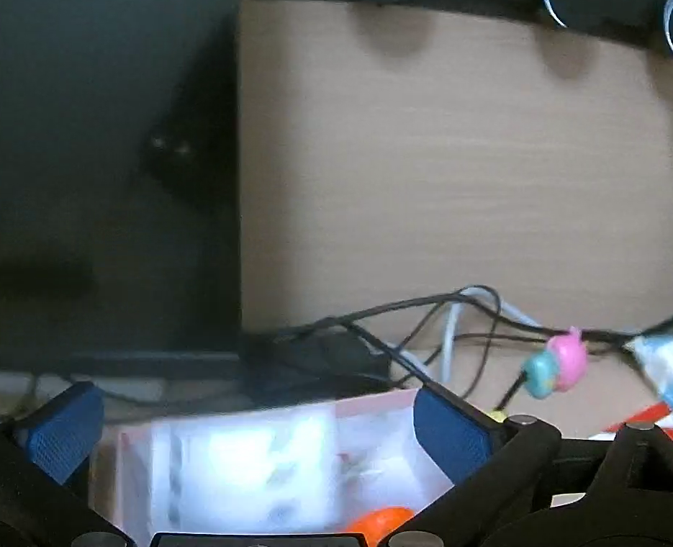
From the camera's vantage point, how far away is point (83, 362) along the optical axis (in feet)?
0.998

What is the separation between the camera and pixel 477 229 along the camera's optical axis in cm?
44.8

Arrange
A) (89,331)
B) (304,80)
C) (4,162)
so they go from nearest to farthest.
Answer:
(4,162), (89,331), (304,80)

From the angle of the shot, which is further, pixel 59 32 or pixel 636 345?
pixel 636 345

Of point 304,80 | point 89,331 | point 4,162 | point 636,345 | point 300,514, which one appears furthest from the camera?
point 636,345

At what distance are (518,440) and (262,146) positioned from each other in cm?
33.4

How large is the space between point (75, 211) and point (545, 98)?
0.359 m

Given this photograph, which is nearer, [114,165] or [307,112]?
[114,165]

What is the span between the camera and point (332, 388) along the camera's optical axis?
417 mm

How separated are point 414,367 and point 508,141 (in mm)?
194

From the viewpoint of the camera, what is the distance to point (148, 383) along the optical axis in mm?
374

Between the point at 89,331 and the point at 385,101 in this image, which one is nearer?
the point at 89,331

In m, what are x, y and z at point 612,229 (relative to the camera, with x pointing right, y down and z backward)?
(0.266, -0.039, -0.468)

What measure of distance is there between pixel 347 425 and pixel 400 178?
192 millimetres

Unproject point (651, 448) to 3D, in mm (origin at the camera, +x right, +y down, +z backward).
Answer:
(60, 32, -85)

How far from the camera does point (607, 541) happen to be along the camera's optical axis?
0.060 meters

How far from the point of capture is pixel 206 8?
238 mm

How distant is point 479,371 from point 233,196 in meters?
0.296

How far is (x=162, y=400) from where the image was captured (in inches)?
14.96

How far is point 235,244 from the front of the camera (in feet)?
0.949

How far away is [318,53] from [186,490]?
0.316m

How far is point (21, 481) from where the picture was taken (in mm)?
69

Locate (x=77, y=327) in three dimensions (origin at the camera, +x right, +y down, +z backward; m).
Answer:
(-0.153, 0.033, -0.295)
